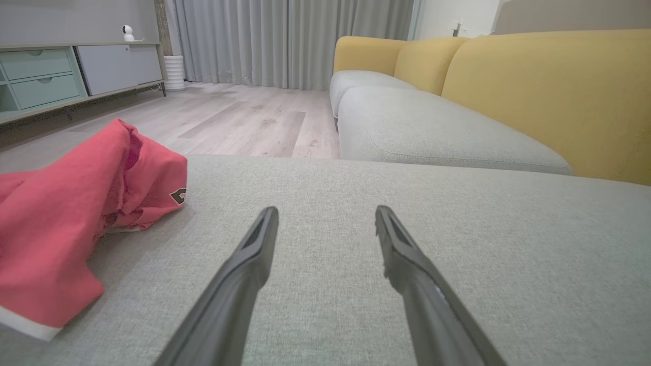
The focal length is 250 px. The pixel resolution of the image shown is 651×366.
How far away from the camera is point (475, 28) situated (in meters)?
1.688

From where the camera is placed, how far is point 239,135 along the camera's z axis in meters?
1.590

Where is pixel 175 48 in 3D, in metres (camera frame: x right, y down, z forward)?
(-1.878, -1.835, 3.036)

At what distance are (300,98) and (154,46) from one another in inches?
56.46

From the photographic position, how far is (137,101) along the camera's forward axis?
86.62 inches

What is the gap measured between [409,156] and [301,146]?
3.238 ft

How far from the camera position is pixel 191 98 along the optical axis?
2467 millimetres

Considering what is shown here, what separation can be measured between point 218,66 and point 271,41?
0.792 metres

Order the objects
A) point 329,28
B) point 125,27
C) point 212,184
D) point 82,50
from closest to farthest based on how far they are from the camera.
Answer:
point 212,184
point 82,50
point 125,27
point 329,28

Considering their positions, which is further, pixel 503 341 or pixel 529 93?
pixel 529 93

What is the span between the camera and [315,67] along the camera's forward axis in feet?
10.888

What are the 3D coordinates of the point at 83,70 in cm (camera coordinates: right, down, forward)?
(-158.8, -81.7, 154.2)

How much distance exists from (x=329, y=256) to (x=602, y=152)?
81.7 centimetres

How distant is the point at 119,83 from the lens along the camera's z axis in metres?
1.844

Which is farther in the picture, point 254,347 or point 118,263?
point 118,263

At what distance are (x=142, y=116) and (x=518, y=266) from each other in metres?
2.305

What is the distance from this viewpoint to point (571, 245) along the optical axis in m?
0.243

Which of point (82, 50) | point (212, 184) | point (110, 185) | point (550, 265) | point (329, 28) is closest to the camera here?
point (110, 185)

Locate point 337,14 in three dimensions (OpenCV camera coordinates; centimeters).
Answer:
(15.4, -223.7, 303.9)

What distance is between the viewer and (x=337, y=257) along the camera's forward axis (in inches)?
8.54

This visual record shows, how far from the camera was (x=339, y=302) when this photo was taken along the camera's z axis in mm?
181

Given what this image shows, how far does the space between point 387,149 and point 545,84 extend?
630 mm

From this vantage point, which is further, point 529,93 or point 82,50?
point 82,50
